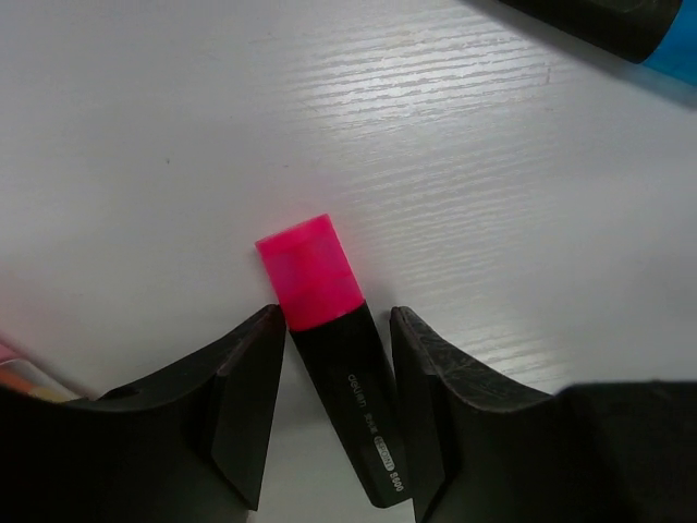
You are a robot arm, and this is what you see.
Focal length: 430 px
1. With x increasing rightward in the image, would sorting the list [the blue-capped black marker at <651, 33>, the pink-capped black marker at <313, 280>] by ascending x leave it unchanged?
No
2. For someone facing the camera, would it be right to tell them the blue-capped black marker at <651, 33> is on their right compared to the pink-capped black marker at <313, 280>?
No
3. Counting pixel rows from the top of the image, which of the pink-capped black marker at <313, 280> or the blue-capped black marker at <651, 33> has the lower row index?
The blue-capped black marker
